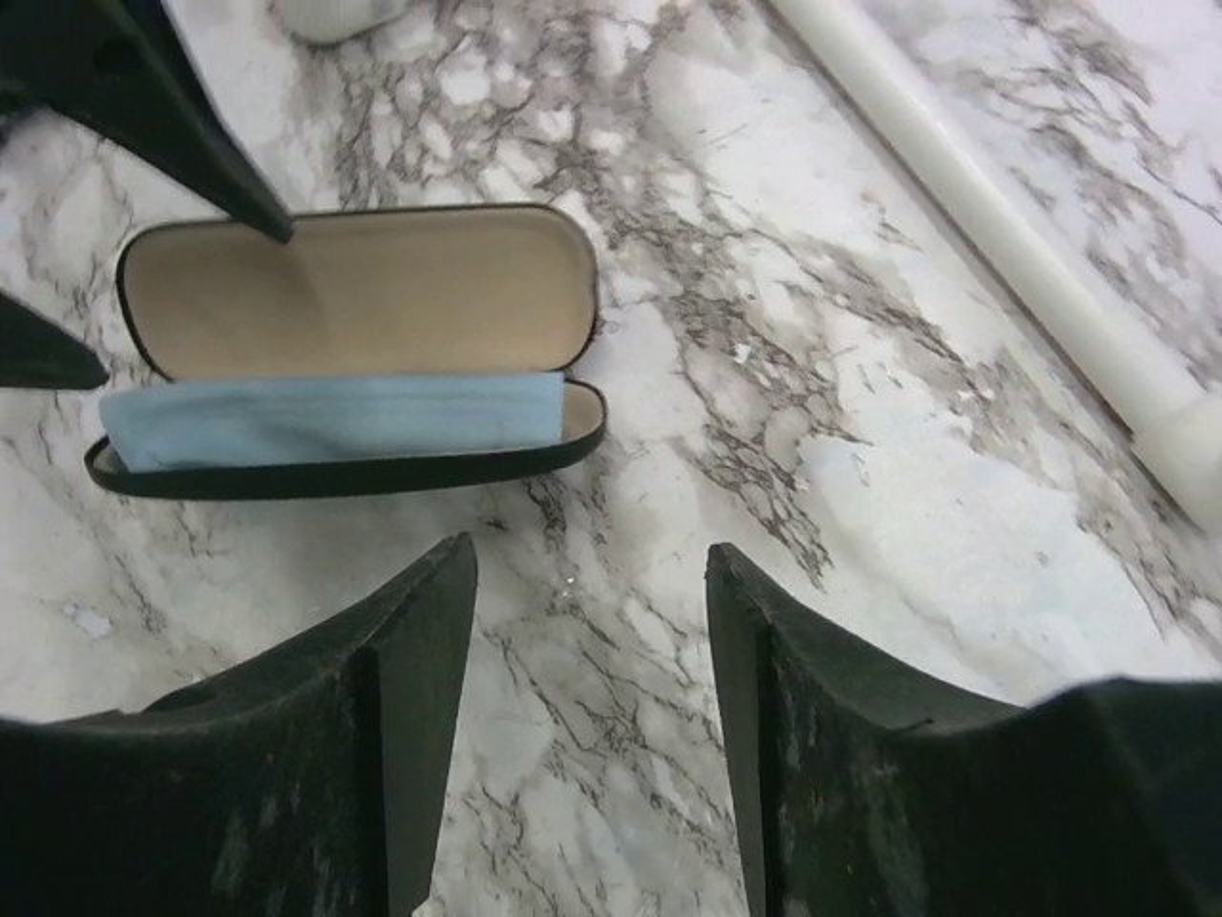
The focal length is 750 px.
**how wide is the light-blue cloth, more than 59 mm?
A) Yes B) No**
B) No

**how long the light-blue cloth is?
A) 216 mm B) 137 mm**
B) 137 mm

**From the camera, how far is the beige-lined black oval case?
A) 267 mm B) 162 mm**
A) 267 mm

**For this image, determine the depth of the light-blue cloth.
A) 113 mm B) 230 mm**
B) 230 mm

